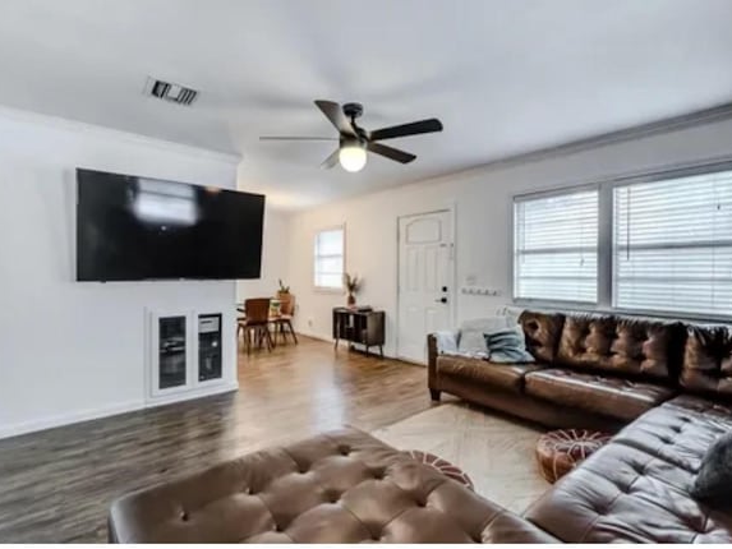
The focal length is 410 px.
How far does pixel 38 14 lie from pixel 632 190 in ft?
14.3

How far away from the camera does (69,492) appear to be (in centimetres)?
234

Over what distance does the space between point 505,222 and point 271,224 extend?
5.11 metres

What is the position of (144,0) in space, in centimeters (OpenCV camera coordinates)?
(-102, -126, 189)

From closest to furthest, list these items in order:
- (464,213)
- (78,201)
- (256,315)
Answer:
1. (78,201)
2. (464,213)
3. (256,315)

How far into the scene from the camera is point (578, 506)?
4.71ft

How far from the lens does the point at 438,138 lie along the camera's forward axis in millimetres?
3818

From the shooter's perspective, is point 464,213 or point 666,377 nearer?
point 666,377

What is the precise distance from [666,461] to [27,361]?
164 inches

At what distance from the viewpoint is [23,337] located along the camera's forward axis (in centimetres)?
317

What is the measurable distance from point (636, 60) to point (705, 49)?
0.33m

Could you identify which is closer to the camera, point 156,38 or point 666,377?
point 156,38

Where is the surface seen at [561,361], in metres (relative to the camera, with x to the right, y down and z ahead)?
(1.68, 0.75, 3.58)

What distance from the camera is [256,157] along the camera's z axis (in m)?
4.42

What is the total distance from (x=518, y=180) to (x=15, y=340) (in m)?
4.80

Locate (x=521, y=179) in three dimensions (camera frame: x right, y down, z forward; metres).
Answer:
(1.68, -1.03, 4.48)

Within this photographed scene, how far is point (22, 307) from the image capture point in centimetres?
317

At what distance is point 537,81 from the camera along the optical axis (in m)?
2.72

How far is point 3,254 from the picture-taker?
10.1 ft

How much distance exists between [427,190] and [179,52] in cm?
364

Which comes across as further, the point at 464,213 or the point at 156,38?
the point at 464,213

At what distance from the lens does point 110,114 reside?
10.5 feet

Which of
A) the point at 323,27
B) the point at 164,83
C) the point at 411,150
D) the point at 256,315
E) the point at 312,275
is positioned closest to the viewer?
the point at 323,27
